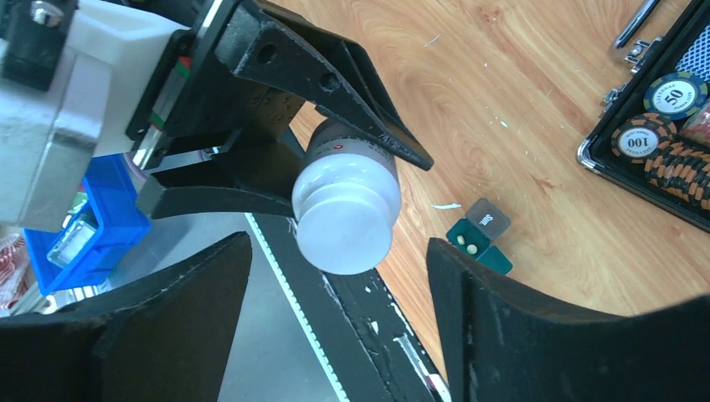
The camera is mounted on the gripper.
Need the closer of the spot at (643, 21) and the spot at (251, 166) to the camera.
Answer:
The spot at (251, 166).
Could you estimate how far the spot at (506, 204) is from the camera in meters?
Answer:
0.374 m.
Depth-wise, how much farther is the spot at (663, 286) than the spot at (213, 328) in meters?
Answer:
0.201 m.
What's the depth of the spot at (80, 285) in this frame in meters?
Answer:
0.635 m.
What distance separates the spot at (558, 304) from the camera in meters?
Answer:
0.078 m.
